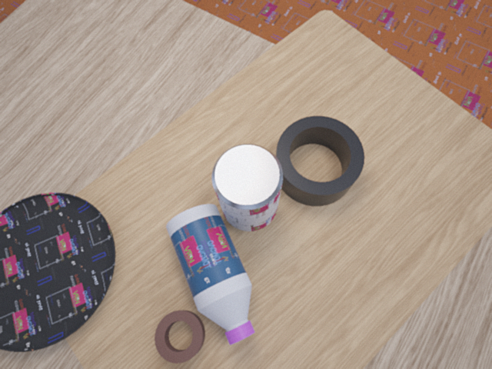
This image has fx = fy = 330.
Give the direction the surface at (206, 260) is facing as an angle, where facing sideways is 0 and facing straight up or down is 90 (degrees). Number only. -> 89
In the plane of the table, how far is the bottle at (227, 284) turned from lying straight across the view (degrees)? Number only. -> 65
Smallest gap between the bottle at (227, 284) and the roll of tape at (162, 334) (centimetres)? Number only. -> 1.0
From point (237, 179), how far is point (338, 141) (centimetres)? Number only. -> 17.0
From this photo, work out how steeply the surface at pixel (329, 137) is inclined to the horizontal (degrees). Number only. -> 90
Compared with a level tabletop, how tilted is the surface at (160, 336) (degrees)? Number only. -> 1
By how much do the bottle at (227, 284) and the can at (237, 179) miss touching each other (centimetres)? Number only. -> 0.4
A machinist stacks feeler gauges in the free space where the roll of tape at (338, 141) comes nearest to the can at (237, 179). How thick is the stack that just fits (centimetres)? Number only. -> 1.1
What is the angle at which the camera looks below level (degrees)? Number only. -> 70
